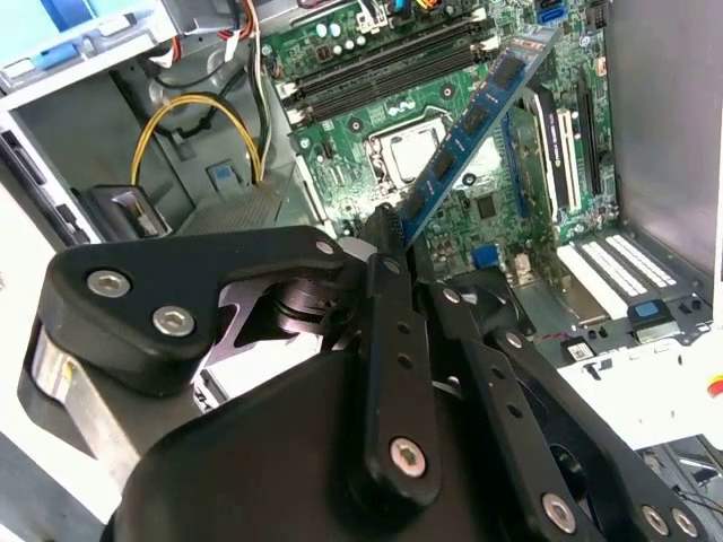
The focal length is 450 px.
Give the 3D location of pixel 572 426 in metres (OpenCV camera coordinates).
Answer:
(0.046, 0.035, 0.097)

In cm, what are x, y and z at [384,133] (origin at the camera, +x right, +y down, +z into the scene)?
(1.9, -10.5, 35.3)

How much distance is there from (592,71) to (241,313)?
13.71 inches

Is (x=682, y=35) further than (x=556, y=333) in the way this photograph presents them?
No

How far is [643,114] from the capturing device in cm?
31.2

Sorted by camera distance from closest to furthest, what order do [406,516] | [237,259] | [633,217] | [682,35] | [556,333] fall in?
[406,516], [237,259], [682,35], [556,333], [633,217]

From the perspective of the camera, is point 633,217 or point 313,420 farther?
point 633,217

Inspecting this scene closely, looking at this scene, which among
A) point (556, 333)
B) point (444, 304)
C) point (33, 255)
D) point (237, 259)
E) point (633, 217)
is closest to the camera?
point (237, 259)

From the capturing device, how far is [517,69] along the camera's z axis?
0.141 meters

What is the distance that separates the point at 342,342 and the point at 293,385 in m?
0.032

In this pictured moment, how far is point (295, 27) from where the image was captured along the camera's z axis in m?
0.318

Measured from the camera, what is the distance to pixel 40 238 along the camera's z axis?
222mm

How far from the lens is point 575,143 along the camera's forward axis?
36.0 centimetres

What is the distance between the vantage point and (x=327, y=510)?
0.198 ft

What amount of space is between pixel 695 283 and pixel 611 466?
0.295 meters

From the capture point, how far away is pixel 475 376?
0.300 ft

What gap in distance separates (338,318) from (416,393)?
43 mm

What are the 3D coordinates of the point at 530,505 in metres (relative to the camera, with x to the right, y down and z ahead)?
(0.025, 0.035, 0.065)

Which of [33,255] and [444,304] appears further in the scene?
[33,255]

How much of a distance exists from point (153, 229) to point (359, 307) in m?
0.181

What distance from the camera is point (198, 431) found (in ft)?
0.206

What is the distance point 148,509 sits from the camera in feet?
0.169

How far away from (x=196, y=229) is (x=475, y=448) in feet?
0.894
